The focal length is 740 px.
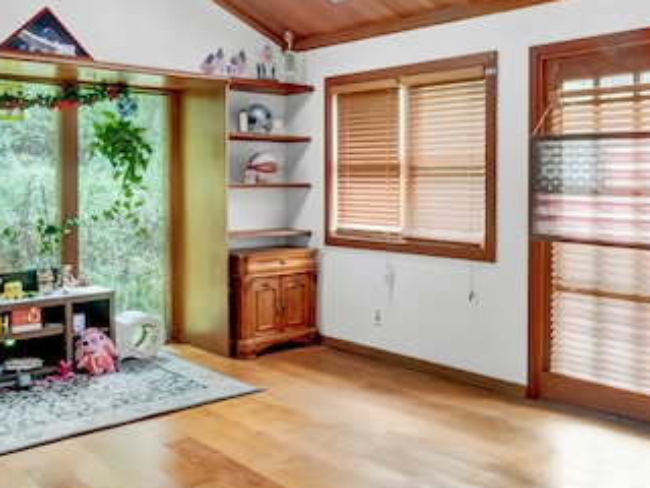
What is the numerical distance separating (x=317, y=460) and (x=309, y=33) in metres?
3.79

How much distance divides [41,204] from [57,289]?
2.25 ft

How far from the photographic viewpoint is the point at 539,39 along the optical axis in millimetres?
4590

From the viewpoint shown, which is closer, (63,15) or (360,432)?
(360,432)

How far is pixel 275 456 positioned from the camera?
3.77m

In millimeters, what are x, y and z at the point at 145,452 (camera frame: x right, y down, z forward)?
(-929, 1082, 3850)

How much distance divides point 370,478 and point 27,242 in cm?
341

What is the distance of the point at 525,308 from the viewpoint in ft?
15.5

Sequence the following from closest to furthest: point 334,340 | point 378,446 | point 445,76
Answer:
point 378,446 < point 445,76 < point 334,340

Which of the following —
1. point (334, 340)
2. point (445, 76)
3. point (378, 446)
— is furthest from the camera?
point (334, 340)

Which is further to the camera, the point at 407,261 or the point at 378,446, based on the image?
the point at 407,261

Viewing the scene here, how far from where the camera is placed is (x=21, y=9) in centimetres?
499

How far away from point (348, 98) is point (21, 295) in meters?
2.90

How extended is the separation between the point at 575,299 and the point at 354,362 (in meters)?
1.86

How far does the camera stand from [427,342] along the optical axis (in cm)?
537

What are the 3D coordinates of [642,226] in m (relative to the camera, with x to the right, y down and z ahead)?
(1.81, -0.10, 4.13)

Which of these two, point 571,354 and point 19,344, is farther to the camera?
point 19,344

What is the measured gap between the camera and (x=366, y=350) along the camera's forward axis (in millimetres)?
5849

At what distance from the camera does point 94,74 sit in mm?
5313

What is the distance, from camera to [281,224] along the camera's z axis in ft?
21.8

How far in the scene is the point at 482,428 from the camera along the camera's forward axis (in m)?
4.17

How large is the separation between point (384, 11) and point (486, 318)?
2.35 meters

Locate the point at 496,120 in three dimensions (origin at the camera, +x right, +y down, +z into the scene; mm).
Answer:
(1143, -815, 4851)
